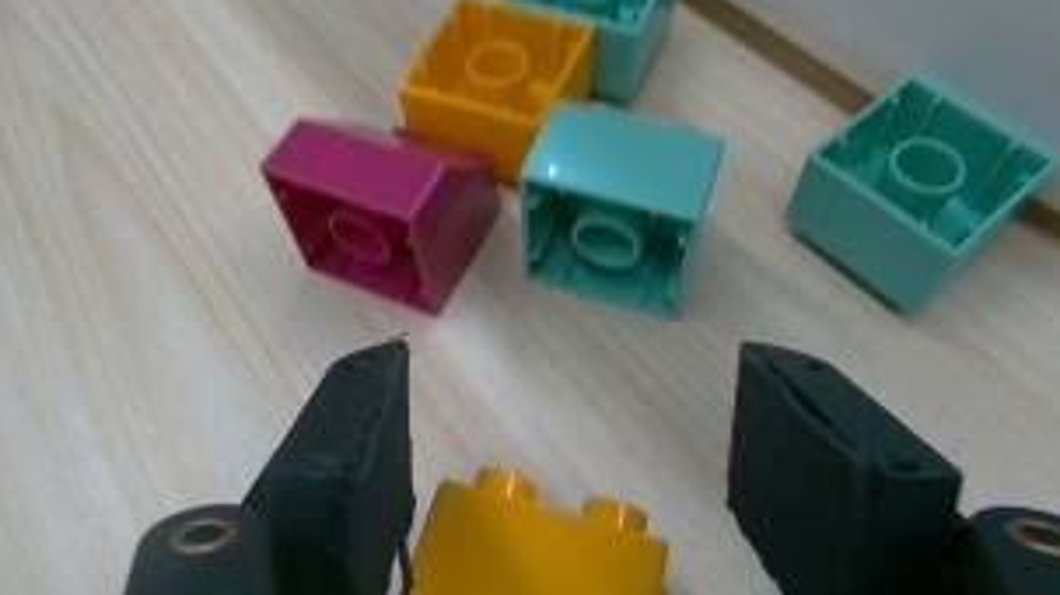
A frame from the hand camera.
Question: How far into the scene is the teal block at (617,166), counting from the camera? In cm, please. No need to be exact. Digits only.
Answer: 13

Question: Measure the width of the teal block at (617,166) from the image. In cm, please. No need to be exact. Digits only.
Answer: 3

